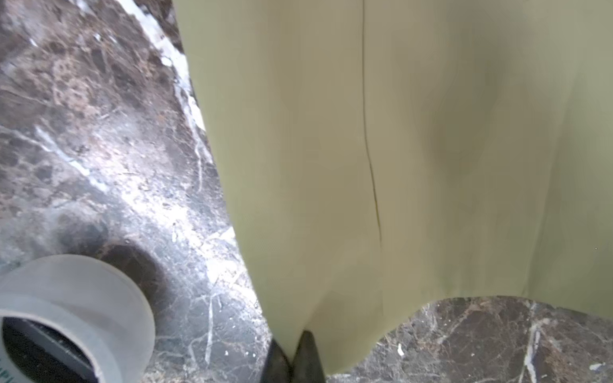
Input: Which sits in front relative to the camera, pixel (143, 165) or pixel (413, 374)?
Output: Pixel (143, 165) is closer to the camera.
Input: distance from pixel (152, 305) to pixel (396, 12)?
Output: That's roughly 22.2 cm.
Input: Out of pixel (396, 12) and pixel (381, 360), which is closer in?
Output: Pixel (396, 12) is closer to the camera.
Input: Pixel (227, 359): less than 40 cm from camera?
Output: yes
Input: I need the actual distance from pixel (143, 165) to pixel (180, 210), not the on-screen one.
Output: 3.2 cm or so.
